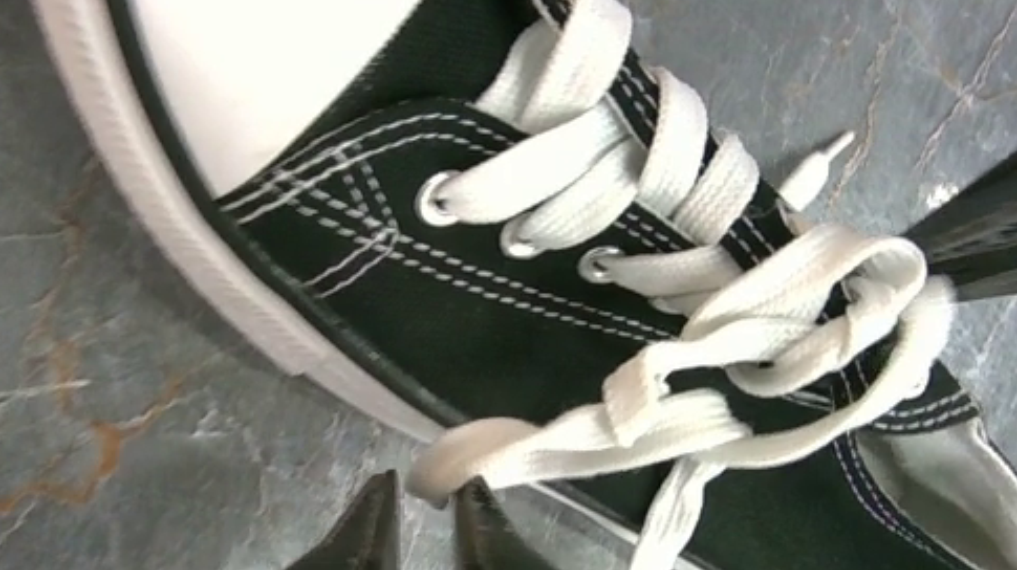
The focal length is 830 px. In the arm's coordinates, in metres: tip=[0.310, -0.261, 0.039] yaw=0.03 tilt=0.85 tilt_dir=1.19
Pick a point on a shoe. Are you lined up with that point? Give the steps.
Shoe: pixel (512, 250)
Spot straight below the gripper: (425, 491)
Gap right in the image ≈ 0.012 m
Gap up in the image ≈ 0.043 m
Image right, in the arm's axes = (cos(yaw), sin(yaw)) = (cos(0.03), sin(0.03)) = (1.000, 0.030)
Image up, in the arm's axes = (-sin(yaw), cos(yaw)) = (-0.030, 1.000)
Move = gap right * image right + gap up * image up = 0.012 * (1.000, 0.030) + 0.043 * (-0.030, 1.000) = (0.011, 0.043) m
Goal = tip + move = (0.310, -0.261) + (0.011, 0.043) = (0.321, -0.218) m
Distance to move = sqrt(0.011^2 + 0.043^2) = 0.044 m
Lined up (within 0.02 m)? 0.044 >= 0.02, so no
